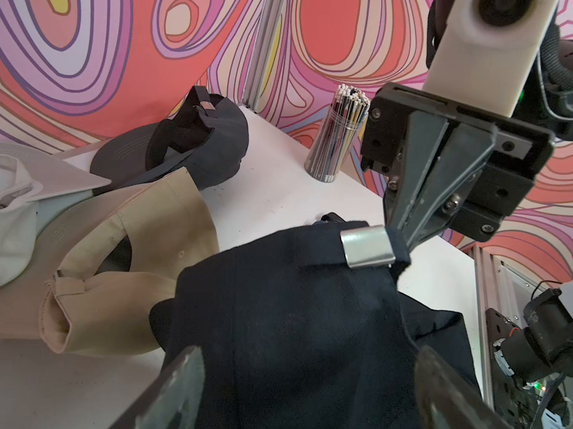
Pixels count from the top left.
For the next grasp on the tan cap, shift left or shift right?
Left.
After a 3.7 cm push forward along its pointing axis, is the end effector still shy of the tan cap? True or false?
True.
